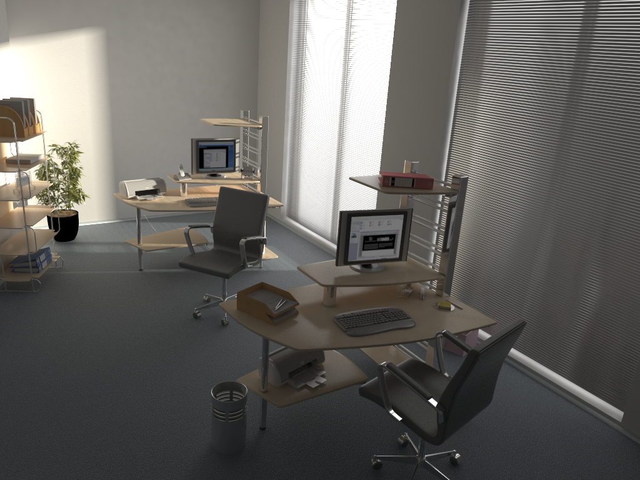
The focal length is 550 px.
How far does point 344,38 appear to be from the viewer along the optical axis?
19.8 feet

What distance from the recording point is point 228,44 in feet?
23.5

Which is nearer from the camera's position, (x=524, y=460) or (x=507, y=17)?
(x=524, y=460)

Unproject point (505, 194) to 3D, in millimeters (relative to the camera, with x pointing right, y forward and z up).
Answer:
(1456, 4354, 361)

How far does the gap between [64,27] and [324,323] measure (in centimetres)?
493

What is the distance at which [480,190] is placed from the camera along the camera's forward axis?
4552 millimetres

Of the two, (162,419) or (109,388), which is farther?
(109,388)

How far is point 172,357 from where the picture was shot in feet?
13.7

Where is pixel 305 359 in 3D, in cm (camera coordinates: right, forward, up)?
(-9, 356, -76)

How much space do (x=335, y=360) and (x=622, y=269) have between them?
1.98m

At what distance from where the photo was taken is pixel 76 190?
634 centimetres

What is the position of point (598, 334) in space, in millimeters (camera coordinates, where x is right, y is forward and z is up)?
(1922, 3827, -654)

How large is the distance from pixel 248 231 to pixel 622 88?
2.98 m

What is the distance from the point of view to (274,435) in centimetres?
343

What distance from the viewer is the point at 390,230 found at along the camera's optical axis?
3.66 m

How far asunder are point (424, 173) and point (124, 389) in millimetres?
3049

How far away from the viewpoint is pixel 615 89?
352 cm

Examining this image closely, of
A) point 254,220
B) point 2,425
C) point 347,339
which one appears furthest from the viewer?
point 254,220

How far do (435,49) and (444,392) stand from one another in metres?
3.14

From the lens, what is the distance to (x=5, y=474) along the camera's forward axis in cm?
299

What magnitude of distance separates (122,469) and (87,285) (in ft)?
8.48

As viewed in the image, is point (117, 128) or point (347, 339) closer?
point (347, 339)

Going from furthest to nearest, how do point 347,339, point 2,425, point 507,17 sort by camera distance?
point 507,17, point 2,425, point 347,339
